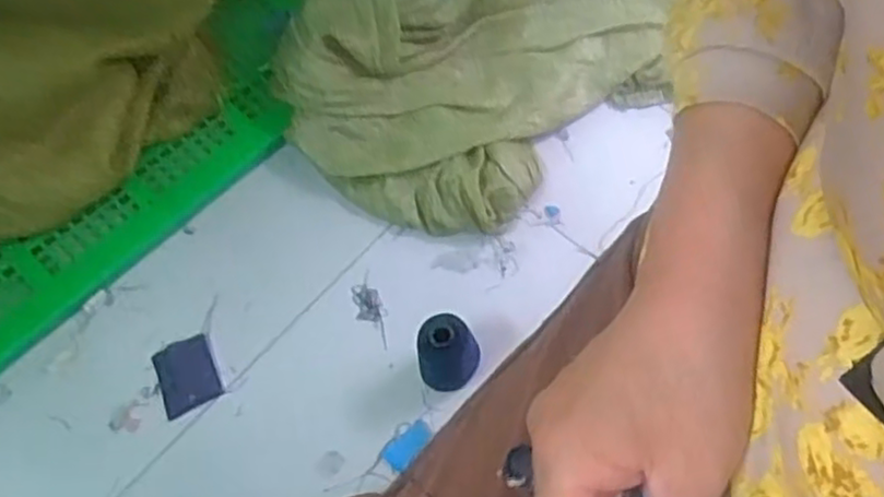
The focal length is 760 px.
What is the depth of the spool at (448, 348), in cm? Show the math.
Endpoints: (446, 312), (446, 393)
Physical size ~ 8.4 cm
Size in pixels = 393 - 312 = 81 px
Depth = focal length * physical size / size in pixels = 760 * 8.4 / 81 = 78.8 cm
